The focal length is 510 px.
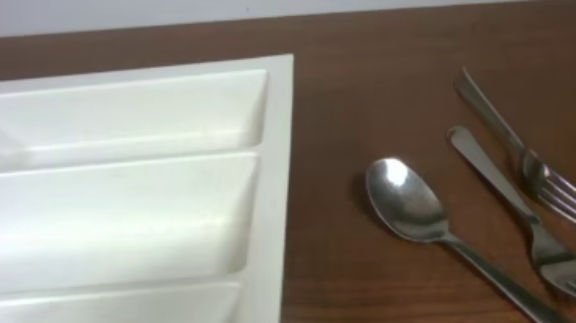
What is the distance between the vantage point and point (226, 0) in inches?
23.74

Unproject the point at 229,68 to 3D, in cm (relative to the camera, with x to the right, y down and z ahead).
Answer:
(-4.3, -7.1, 41.3)

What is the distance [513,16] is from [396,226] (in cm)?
34.9

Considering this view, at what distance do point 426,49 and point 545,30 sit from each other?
0.416 feet

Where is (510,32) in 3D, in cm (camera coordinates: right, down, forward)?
(22.8, -13.2, 51.1)

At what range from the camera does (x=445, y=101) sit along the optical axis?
0.425 metres

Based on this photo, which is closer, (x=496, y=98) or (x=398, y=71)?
(x=496, y=98)

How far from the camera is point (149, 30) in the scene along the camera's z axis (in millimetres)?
620

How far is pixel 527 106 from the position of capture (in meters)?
0.403

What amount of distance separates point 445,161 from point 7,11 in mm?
536

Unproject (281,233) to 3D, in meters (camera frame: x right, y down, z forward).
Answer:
(-0.002, 0.037, 0.257)

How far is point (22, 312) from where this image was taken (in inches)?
10.20

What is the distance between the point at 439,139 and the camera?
38.4cm

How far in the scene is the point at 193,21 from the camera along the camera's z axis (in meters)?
0.620

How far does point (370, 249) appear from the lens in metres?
0.306

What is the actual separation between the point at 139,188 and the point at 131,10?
34.6 centimetres

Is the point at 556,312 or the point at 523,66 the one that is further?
the point at 523,66

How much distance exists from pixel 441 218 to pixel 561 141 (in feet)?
0.420

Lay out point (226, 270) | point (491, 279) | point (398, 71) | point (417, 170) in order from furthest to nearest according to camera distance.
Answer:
point (398, 71) > point (417, 170) > point (226, 270) > point (491, 279)

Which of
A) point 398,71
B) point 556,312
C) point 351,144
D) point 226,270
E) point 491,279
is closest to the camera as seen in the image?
point 556,312

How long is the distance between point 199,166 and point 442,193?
0.525ft

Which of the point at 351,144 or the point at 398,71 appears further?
the point at 398,71

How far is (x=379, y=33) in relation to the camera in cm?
54.4
